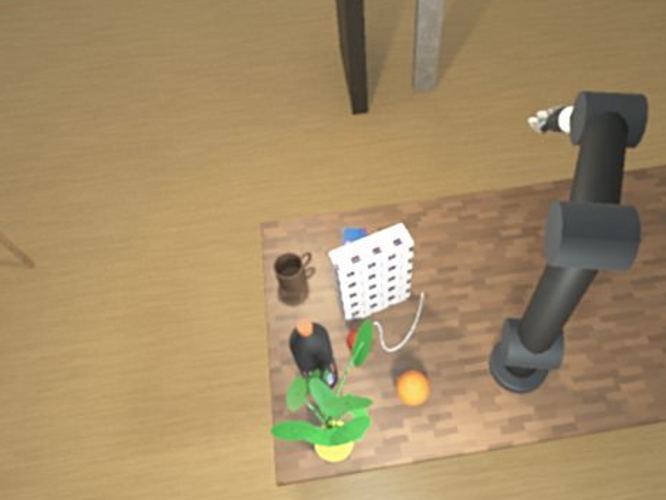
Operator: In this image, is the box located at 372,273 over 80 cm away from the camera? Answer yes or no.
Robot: yes
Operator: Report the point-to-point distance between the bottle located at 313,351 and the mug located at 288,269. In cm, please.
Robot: about 44 cm
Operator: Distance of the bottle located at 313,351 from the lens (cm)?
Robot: about 111 cm
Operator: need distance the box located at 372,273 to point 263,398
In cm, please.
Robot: about 108 cm
